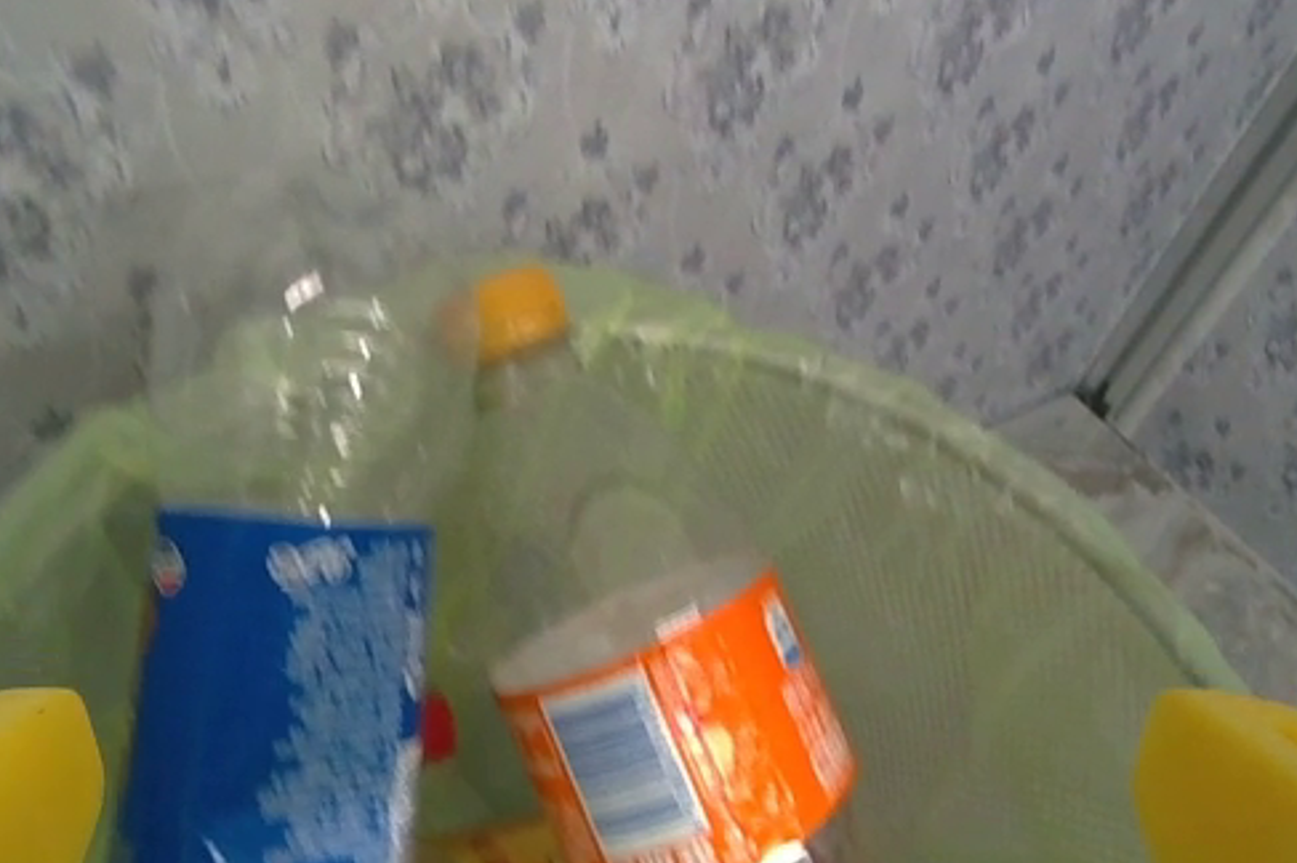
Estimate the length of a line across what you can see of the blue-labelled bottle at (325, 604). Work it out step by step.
True span ~ 4.8 cm
Edges: (150, 589), (423, 613)
Span in pixels = sqrt((423 - 150)**2 + (613 - 589)**2) = 274 px
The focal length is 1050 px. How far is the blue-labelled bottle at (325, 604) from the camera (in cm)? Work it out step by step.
Distance = focal length * true span / span in pixels = 1050 * 4.8 / 274 = 18.4 cm
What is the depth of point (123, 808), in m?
0.172
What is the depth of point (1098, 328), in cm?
71.0
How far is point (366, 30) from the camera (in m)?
0.271
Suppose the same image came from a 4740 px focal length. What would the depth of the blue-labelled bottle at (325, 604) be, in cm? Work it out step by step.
Distance = focal length * true span / span in pixels = 4740 * 4.8 / 274 = 83.0 cm
